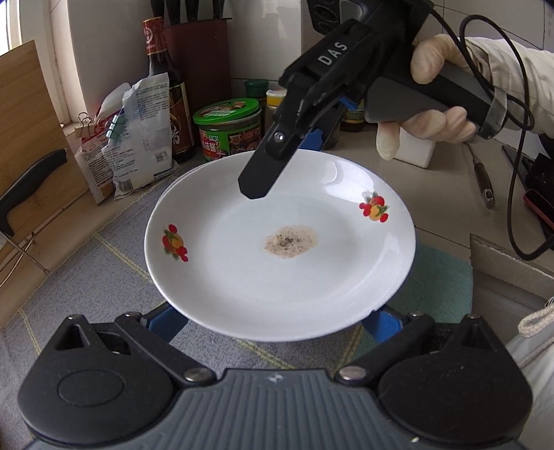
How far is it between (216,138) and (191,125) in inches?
2.76

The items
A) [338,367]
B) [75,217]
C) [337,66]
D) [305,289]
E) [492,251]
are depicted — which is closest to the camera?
[337,66]

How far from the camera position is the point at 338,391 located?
53mm

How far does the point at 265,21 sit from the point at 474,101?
1.187 ft

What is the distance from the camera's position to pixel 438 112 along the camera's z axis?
14.4 centimetres

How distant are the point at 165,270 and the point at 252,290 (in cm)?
5.1

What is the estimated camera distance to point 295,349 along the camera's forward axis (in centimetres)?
18.4

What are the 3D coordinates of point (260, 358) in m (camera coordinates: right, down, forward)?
(-0.012, 0.099, 0.178)

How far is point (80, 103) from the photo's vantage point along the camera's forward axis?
1.035 ft

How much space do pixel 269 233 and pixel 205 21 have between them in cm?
37.7

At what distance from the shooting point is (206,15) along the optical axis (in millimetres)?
353

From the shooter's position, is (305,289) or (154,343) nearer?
(154,343)

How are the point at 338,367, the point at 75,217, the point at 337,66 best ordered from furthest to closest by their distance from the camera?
the point at 75,217
the point at 338,367
the point at 337,66

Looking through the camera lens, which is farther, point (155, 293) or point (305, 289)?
point (155, 293)

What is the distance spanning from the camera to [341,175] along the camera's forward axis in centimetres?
20.3

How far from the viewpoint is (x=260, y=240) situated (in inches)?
7.13

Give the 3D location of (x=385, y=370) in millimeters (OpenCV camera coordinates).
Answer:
(30, 40, 60)

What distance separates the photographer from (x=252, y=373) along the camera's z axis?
6.0 cm

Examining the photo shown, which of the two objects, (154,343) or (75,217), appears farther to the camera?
(75,217)

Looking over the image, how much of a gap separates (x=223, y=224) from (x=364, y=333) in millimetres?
140

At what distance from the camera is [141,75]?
1.205 ft

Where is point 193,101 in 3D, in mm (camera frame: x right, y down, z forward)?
(-137, -204, 386)

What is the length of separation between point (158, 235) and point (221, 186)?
7.1 centimetres
